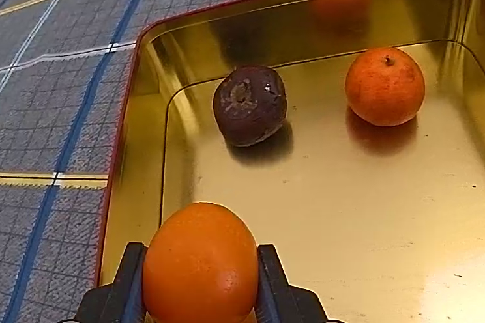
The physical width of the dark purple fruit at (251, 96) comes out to 34 mm.
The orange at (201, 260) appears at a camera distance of 98 mm.
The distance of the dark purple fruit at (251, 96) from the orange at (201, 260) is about 98 mm.
